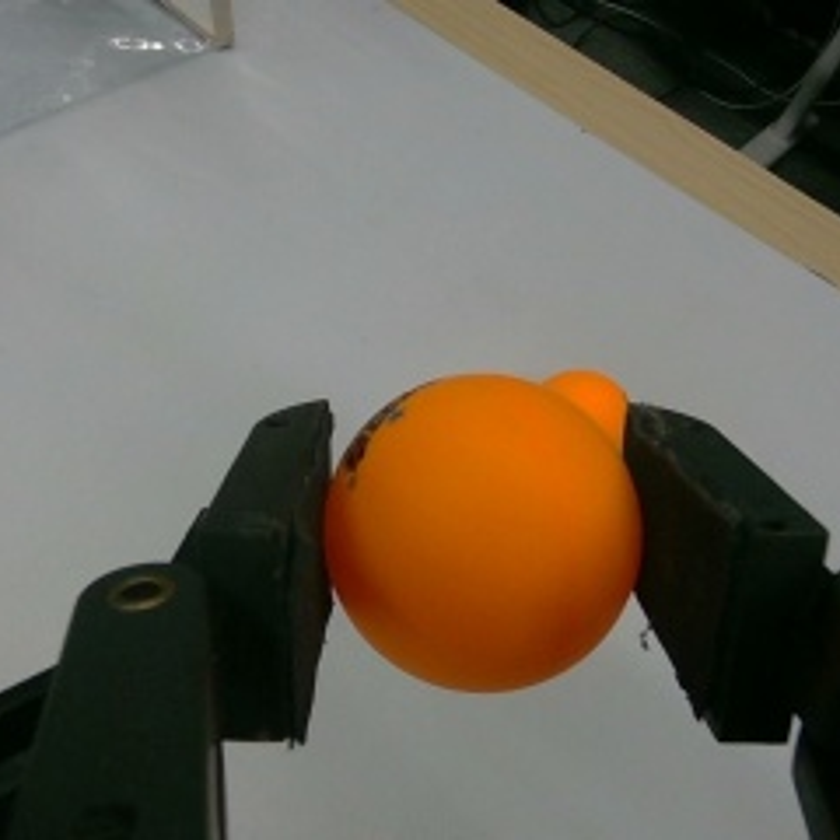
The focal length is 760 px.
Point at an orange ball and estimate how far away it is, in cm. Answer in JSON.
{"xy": [481, 512], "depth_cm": 7.7}
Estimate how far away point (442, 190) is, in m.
0.36
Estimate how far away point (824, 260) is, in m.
0.42
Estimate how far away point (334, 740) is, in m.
0.22
